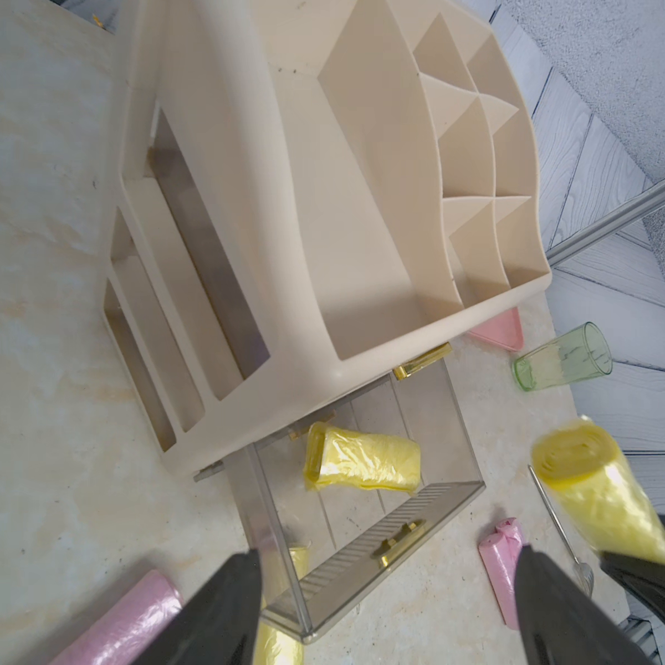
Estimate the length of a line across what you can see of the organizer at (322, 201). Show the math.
Real span ≈ 26.0 cm
Edges: (110, 236), (539, 236)
Span in the image = 539 − 110 = 429 px
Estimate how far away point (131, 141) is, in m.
0.162
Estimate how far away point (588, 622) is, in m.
0.067
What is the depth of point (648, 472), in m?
0.715
